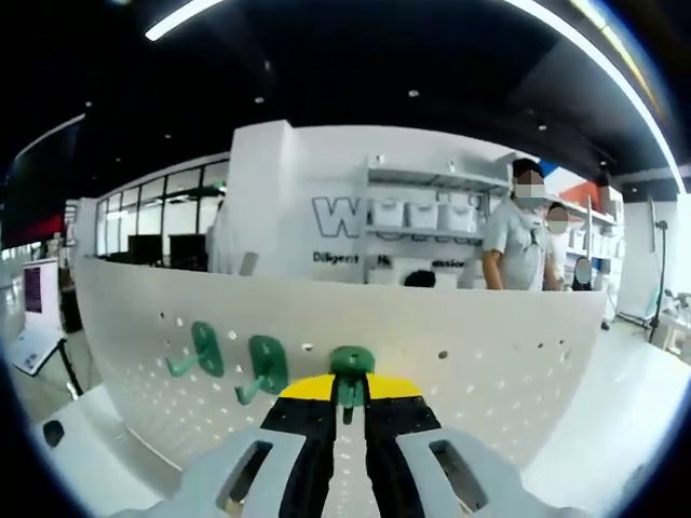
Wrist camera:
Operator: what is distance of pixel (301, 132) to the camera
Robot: about 2.46 meters
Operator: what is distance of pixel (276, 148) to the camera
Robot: about 2.28 meters
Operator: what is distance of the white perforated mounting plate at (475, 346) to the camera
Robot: about 0.12 meters
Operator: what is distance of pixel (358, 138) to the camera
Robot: about 2.42 meters
